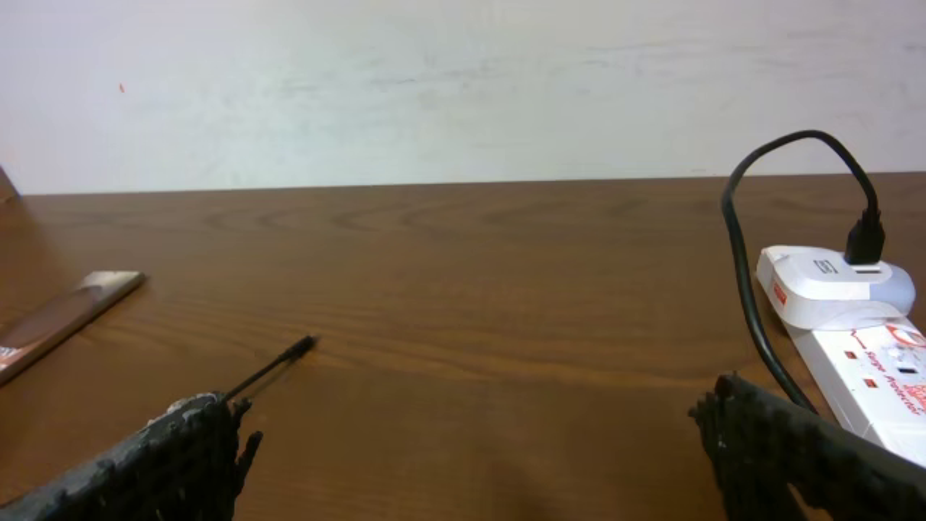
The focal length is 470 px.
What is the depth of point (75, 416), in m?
0.354
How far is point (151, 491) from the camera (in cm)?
7.0
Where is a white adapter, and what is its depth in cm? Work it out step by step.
Location: (841, 303)
Opposite edges: (813, 375), (908, 321)
Apparent span = sqrt((908 - 813)**2 + (375 - 321)**2) = 109 px
Actual span ~ 6.8 cm
Distance = focal length * actual span / apparent span = 470 * 6.8 / 109 = 29.3 cm
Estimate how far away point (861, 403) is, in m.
0.249
